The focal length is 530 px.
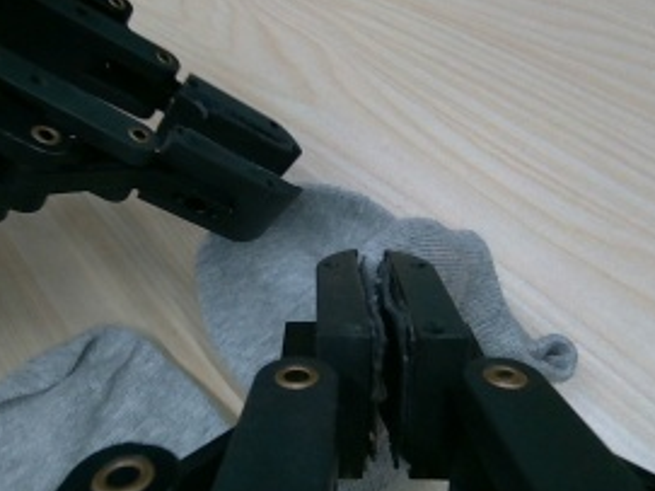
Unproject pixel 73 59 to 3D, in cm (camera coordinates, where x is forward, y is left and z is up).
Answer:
(14.5, 7.0, 5.1)

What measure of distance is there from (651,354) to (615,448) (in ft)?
0.108

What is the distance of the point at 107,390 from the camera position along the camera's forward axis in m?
0.153

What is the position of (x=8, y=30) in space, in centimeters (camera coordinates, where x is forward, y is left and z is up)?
(13.6, 8.3, 5.6)

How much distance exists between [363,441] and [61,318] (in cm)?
13.9

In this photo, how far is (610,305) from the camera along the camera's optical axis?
0.167 meters

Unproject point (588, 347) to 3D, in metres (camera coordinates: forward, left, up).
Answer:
(0.160, -0.080, -0.031)

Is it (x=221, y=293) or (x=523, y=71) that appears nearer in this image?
(x=221, y=293)

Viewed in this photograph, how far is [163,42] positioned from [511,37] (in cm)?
16.7

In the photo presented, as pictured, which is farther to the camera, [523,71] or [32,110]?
[523,71]

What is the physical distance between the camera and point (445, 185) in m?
0.199

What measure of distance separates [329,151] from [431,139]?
0.041 meters

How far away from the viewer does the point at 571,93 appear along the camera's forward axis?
0.729ft

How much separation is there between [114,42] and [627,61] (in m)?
0.209

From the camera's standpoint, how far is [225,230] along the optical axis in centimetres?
14.6

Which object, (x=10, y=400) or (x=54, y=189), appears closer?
(x=54, y=189)

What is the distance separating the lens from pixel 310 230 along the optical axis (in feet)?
0.500

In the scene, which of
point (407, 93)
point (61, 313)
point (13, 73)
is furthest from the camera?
point (407, 93)

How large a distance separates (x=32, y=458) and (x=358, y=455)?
0.114 meters

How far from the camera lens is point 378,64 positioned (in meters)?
0.241

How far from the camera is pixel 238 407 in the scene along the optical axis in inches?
6.16

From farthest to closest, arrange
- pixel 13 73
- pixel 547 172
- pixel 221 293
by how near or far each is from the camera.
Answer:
pixel 547 172, pixel 221 293, pixel 13 73

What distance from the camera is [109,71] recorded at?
153 mm
